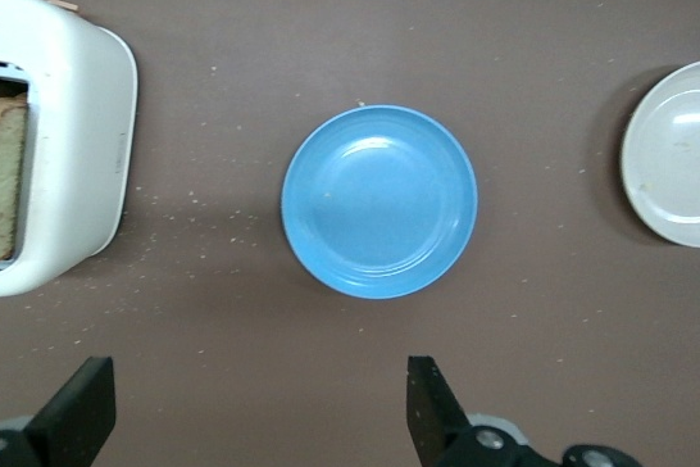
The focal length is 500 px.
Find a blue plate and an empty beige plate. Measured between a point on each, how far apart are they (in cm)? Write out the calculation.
Blue plate: at (380, 202), depth ≈ 52.1 cm
Empty beige plate: at (668, 155), depth ≈ 53.1 cm
Offset across the image ≈ 31.8 cm
Depth offset = 53.1 - 52.1 = 1.0 cm
Distance = sqrt(offset across the image^2 + depth offset^2) = sqrt(31.8^2 + 1.0^2) = 31.8 cm
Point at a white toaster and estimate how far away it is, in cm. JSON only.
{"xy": [77, 134], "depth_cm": 36.2}
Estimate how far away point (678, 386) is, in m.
0.568
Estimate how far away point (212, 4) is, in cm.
49.8
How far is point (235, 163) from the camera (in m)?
0.516
